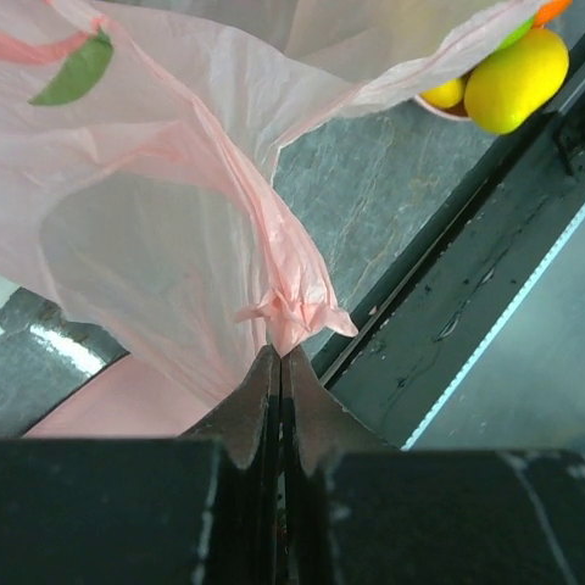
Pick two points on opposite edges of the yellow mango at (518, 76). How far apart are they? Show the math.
Actual size ≈ 9.8 cm
Opposite edges: (472, 118), (561, 40)
Apparent size = √((561 - 472)² + (118 - 40)²) = 118 px
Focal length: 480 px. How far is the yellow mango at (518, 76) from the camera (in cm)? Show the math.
Depth = focal length × actual size / apparent size = 480 × 9.8 / 118 = 39.9 cm
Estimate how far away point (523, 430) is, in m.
0.575
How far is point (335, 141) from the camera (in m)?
0.387
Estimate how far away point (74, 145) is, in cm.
26.6
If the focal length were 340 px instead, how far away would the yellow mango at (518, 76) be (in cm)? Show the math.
Depth = focal length × actual size / apparent size = 340 × 9.8 / 118 = 28.2 cm
